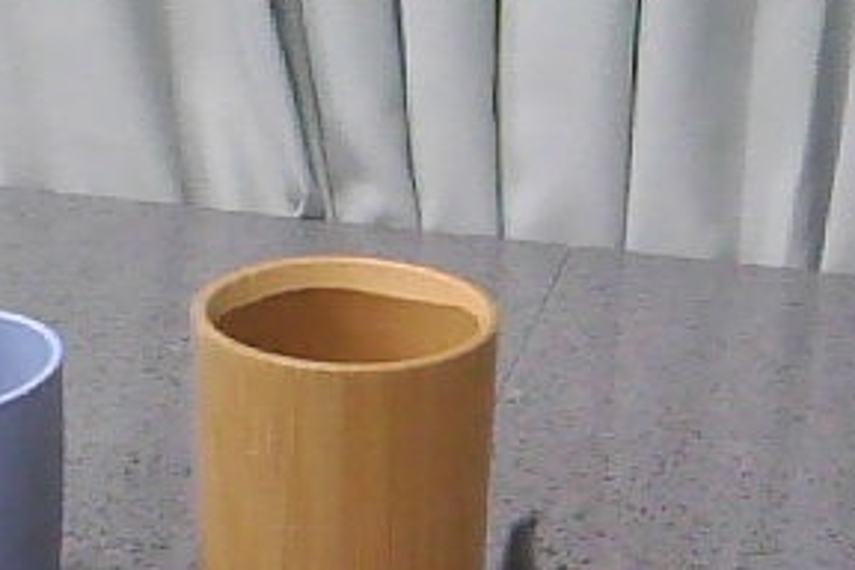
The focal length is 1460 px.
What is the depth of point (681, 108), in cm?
78.2
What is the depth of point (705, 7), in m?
0.762
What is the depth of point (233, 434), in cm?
36.2
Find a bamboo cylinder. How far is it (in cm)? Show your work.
Location: (369, 411)
Edges: (200, 525), (485, 525)
Size in pixels = 485 − 200 = 285 px
Actual size ≈ 7.5 cm
Distance = focal length × actual size ÷ size in pixels = 1460 × 7.5 ÷ 285 = 38.4 cm
